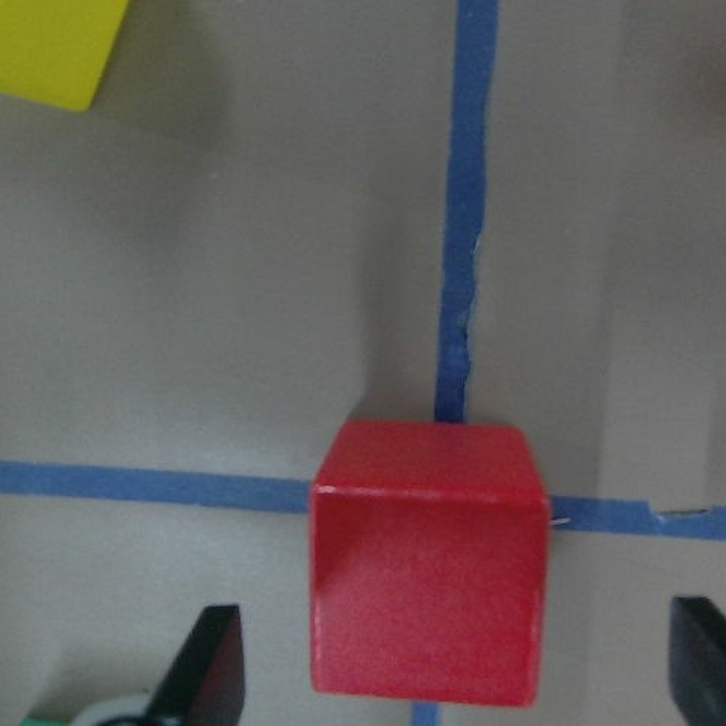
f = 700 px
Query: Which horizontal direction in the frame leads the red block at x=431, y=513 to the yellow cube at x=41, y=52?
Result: Left
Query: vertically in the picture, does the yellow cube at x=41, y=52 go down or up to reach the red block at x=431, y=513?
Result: Down
